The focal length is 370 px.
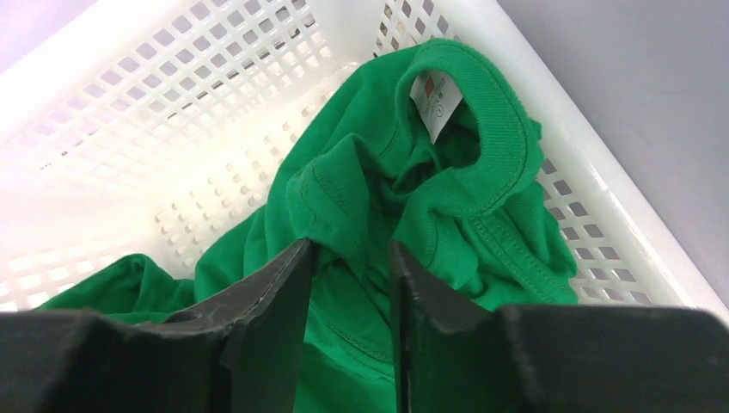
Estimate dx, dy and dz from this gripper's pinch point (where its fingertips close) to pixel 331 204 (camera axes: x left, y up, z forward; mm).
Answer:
(6, 18, 5)

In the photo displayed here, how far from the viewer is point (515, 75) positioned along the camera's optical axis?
0.131 meters

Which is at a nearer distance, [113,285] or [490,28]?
[490,28]

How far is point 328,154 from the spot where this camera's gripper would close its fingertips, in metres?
0.042

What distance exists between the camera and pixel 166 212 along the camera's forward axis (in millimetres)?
256

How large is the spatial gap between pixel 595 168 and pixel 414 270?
2.96 inches

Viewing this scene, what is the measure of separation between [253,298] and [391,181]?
0.102 m

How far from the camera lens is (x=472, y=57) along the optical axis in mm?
132

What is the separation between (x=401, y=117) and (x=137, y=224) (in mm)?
198

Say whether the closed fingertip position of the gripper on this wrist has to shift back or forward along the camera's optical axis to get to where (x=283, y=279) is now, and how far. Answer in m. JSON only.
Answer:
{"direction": "back", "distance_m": 0.048}

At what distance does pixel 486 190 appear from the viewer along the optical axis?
138mm

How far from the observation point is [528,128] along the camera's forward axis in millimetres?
125

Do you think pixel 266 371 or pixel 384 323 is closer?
pixel 266 371

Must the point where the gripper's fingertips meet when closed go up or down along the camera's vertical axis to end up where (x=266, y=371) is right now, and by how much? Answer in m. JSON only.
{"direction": "down", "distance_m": 0.021}

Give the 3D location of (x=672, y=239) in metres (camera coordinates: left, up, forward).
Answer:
(-0.106, -0.012, 0.124)

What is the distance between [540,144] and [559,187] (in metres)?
0.021

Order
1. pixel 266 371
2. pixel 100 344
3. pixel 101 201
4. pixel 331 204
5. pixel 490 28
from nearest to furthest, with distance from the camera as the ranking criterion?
pixel 100 344
pixel 266 371
pixel 490 28
pixel 331 204
pixel 101 201

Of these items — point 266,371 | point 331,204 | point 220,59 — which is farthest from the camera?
point 220,59

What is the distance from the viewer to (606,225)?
13.4 cm

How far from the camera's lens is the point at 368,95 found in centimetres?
18.2

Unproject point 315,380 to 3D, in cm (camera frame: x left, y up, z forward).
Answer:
(2.3, -8.7, 18.2)

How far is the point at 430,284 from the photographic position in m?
0.095

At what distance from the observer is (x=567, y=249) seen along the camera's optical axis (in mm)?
160

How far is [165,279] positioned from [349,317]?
0.140m

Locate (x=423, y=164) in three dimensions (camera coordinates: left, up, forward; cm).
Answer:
(-2.8, 1.8, 16.6)

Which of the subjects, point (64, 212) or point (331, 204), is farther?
point (64, 212)

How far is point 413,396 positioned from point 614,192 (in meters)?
0.104
